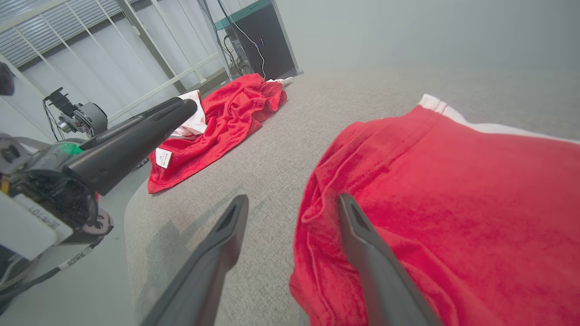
depth order pixel column 378, row 249 vs pixel column 228, row 312 - farther: Pixel column 228, row 312.
depth order pixel column 372, row 159 vs pixel column 229, row 259 - farther: Pixel column 372, row 159.
depth order pixel column 189, row 246 vs pixel column 439, row 150 - farther: Pixel column 189, row 246.
pixel column 452, row 78 depth value: 26 cm.
